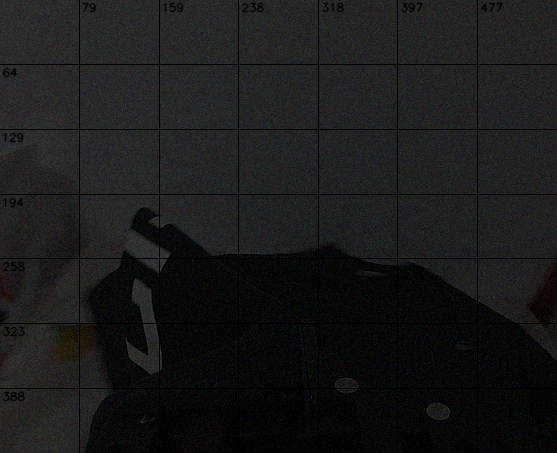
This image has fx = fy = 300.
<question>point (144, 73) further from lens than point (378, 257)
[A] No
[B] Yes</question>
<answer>A</answer>
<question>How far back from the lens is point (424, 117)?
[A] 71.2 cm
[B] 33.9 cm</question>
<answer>B</answer>
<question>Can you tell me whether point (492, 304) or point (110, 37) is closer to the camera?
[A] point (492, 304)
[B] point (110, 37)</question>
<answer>B</answer>
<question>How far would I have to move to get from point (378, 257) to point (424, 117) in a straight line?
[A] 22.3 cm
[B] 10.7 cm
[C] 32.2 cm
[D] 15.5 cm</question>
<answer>A</answer>
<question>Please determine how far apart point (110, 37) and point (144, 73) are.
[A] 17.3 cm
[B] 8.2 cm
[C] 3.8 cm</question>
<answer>B</answer>
